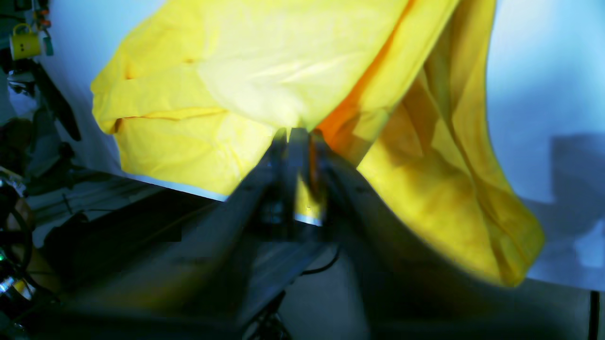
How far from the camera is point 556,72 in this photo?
0.123 metres

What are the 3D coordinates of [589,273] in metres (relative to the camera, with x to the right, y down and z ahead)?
(0.157, 0.057, 0.139)

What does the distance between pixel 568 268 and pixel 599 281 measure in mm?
14

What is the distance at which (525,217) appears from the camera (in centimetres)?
13.7

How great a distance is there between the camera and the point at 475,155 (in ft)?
0.451

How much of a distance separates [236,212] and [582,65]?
16.6cm

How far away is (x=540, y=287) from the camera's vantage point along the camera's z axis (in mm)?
144

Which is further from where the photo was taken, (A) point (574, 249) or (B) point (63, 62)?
(B) point (63, 62)

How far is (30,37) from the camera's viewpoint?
81.4 centimetres

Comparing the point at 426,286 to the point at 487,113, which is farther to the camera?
the point at 487,113

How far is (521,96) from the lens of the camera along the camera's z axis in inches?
5.26

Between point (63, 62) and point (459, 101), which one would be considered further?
point (63, 62)

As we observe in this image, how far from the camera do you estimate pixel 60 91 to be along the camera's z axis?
0.848m

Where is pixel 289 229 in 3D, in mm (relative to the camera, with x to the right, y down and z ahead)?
(-5, 21, 91)

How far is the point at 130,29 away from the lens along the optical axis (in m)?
0.390

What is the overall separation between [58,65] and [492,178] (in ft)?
3.549

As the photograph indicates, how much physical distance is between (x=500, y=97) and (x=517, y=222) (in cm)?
6.8

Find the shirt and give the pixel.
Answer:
[236,71]
